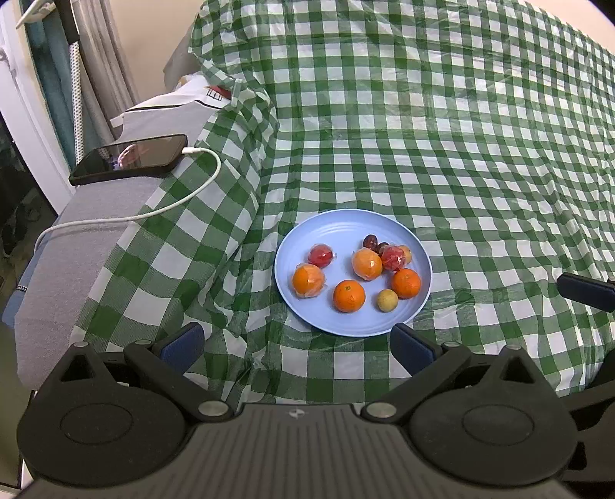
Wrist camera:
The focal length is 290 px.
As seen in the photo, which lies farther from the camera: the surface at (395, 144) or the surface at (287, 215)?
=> The surface at (395, 144).
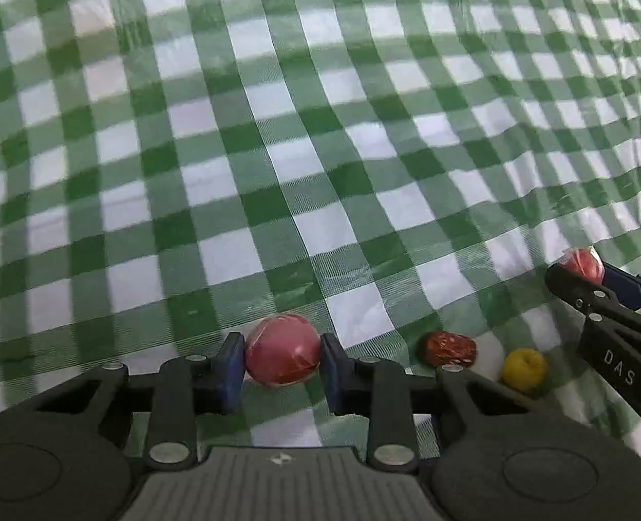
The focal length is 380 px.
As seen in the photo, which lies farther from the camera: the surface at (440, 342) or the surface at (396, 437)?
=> The surface at (440, 342).
